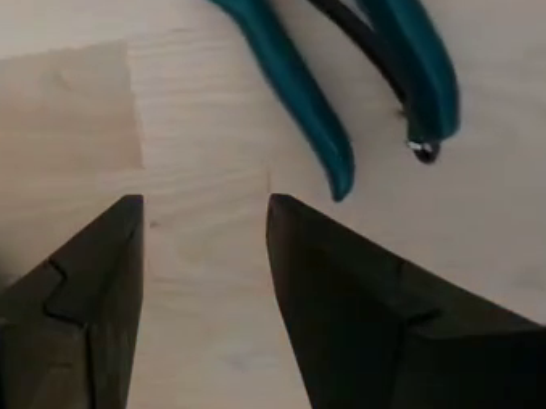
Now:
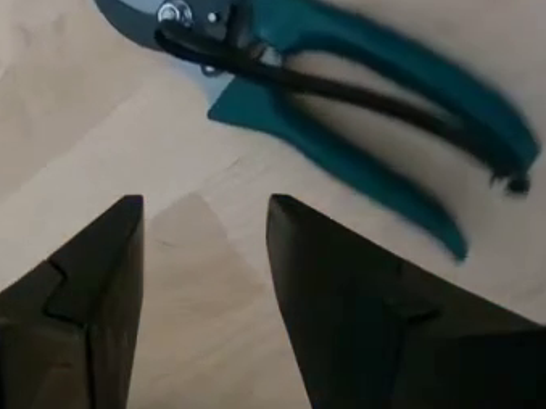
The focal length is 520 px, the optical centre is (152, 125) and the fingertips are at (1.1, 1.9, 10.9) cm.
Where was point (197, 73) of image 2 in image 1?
out of view
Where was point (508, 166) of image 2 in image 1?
[432, 130]
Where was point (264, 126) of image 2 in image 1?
[230, 4]
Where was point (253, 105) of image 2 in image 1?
out of view
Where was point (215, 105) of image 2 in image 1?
out of view
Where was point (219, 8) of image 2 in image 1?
out of view
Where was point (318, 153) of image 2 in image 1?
[267, 53]
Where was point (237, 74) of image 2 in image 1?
out of view
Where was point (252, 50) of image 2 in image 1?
out of view
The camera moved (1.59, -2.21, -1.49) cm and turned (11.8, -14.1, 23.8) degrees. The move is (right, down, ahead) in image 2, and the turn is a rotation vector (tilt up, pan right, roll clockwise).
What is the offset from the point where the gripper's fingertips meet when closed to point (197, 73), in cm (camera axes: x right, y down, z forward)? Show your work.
Same point in image 1: out of view, so can't triangulate
Depth by eye ≈ 20.5 cm
Right of the camera = (x − centre x) × depth / focal length = (197 − 152) × 20.5 / 520 = 1.8 cm
Down from the camera = (y − centre y) × depth / focal length = (73 − 125) × 20.5 / 520 = -2.0 cm
Offset = (right, down, depth) − fingertips = (1.8, -2.0, 20.5) − (1.1, 1.9, 10.9) = (0.7, -3.9, 9.6) cm
If I closed now, would that point be between the fingertips? no
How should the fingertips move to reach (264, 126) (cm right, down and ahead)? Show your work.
Same point in image 1: (230, 4)
Lens distortion: small
With the camera's turn undone = (230, 4) rotated by (-11.8, 14.1, -23.8) degrees = (324, 59)
Parallax in y = 59 − 126 = -67 px
Pixels from centre = 59 − 125 = -66 px
Depth = (focal length × move down − pixels from centre × move ahead) / parallax = (520 × (-2.21) − (-66) × (-1.49)) / (-67) = (-1149.2 − 98.34) / (-67) = -1247.54 / (-67) = 18.6 cm
Right of the camera = (x − centre x) × depth / focal length = (264 − 152) × 18.6 / 520 = 4.0 cm
Down from the camera = (y − centre y) × depth / focal length = (126 − 125) × 18.6 / 520 = 0.0 cm
Offset = (right, down, depth) − fingertips = (4.0, 0.0, 18.6) − (1.1, 1.9, 10.9) = (2.9, -1.9, 7.7) cm
If I closed now, would that point be between the fingertips? no
